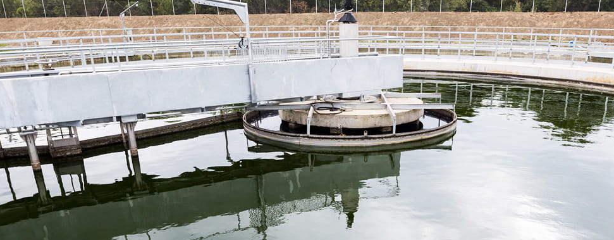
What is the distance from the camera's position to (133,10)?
52601mm

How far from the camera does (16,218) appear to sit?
983 centimetres

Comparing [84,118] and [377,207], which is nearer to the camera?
[377,207]

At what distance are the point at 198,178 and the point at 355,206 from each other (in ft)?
14.0

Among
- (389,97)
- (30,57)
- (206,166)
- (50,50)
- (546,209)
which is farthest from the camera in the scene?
(30,57)

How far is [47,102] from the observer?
35.1 ft

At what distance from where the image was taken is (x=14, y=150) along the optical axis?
1299 centimetres

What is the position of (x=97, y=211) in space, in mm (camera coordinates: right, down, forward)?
(-4374, 1932, 10062)

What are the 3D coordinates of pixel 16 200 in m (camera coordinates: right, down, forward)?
(-6.28, 1.77, 10.64)

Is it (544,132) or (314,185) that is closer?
(314,185)

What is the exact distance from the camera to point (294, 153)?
42.2ft

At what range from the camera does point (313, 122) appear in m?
13.5

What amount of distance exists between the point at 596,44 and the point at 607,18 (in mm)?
17563

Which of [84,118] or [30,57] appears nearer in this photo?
[84,118]

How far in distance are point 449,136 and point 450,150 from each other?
1.20 metres

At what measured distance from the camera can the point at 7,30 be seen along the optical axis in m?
49.0

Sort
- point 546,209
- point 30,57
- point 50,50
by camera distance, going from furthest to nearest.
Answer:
point 30,57, point 50,50, point 546,209

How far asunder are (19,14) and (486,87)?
165 ft

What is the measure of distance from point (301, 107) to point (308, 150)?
1.35 meters

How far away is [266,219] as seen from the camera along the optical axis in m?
9.16

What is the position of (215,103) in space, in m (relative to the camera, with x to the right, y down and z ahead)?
(-2.33, -0.42, 12.18)

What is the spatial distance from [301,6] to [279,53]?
37337 mm

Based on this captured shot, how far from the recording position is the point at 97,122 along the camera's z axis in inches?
450
